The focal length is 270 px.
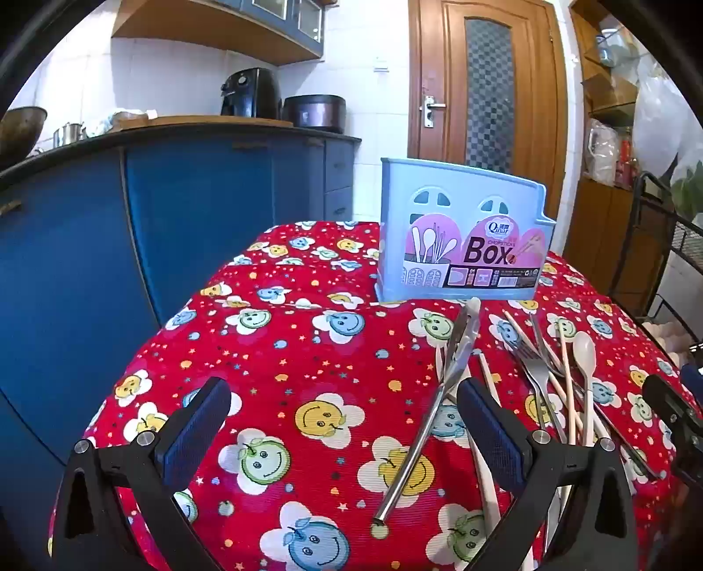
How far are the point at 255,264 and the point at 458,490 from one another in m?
0.313

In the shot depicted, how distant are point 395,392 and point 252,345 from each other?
0.108 m

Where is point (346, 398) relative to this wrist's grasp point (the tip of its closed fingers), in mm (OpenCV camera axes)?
(0, 24, 28)

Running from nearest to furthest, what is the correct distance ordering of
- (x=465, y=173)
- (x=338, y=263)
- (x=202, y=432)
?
(x=202, y=432) → (x=465, y=173) → (x=338, y=263)

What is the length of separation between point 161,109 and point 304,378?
3.788 feet

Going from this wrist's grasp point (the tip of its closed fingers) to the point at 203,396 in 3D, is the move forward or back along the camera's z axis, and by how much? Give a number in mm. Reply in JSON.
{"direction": "back", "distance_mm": 42}

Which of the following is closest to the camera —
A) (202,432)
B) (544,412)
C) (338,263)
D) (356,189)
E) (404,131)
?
(202,432)

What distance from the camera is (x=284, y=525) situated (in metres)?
0.090

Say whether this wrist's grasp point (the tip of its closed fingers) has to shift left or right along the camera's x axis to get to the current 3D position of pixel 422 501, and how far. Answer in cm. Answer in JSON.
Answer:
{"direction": "right", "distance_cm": 3.7}

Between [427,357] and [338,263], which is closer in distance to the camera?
[427,357]

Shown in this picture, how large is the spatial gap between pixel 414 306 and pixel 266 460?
0.168 m

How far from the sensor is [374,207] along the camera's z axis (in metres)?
1.465

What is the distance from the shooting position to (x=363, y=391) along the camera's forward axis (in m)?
0.164

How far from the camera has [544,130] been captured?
35.30 inches

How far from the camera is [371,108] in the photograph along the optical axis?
1182 mm

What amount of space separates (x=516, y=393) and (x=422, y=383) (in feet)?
0.228

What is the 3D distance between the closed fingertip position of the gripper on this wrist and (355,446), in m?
0.042

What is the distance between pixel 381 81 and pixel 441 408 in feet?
5.075

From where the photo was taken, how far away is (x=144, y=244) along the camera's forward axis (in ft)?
1.322

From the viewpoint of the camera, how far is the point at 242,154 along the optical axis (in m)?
0.589

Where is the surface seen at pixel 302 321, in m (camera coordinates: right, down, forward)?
(-0.034, 0.016, 0.211)

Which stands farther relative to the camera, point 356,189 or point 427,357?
point 356,189

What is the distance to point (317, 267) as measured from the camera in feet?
1.083

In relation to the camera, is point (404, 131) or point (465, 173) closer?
point (465, 173)

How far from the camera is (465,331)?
0.202 m

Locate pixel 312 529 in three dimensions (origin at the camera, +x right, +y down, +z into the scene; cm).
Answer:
(-1.5, 10.1, 8.8)

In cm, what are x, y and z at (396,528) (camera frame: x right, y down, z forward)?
(2.2, 10.3, 8.9)
